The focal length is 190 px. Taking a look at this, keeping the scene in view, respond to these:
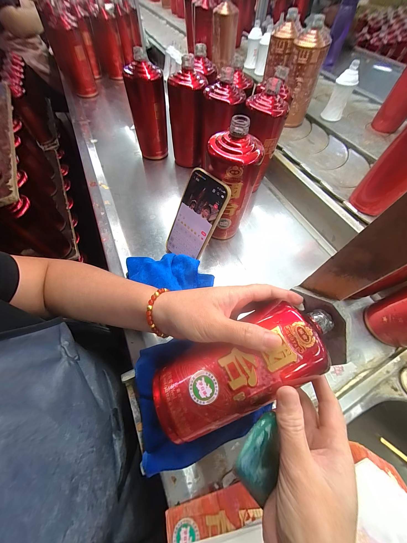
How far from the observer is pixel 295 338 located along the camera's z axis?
0.571ft

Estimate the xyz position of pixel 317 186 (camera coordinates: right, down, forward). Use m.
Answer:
(0.262, -0.194, 0.436)

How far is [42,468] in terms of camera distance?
0.531 ft

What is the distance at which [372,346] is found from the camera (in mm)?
306

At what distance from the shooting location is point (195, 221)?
319 millimetres

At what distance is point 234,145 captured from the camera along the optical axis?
261 millimetres

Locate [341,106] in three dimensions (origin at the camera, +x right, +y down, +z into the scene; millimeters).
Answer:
(377, -453, 521)

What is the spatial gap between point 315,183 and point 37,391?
1.919 ft

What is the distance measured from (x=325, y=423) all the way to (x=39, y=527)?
0.246 meters

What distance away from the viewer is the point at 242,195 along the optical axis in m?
0.307

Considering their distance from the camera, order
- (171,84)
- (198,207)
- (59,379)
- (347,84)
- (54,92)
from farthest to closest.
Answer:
(54,92) → (347,84) → (171,84) → (198,207) → (59,379)

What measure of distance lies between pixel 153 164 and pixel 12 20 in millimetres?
964

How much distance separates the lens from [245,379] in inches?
6.72

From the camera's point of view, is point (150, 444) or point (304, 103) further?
point (304, 103)

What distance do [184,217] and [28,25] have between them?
3.766 feet

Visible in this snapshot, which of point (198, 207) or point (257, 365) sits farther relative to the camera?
point (198, 207)

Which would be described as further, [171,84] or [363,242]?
[171,84]

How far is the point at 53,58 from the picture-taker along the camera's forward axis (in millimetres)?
765

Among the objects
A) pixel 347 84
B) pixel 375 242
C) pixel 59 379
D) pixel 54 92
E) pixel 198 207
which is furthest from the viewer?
pixel 54 92

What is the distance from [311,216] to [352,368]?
0.330 meters

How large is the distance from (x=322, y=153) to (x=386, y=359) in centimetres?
50.5

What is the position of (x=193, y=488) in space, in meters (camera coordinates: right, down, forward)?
(-0.012, 0.247, 0.217)

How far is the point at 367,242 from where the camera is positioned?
159 millimetres
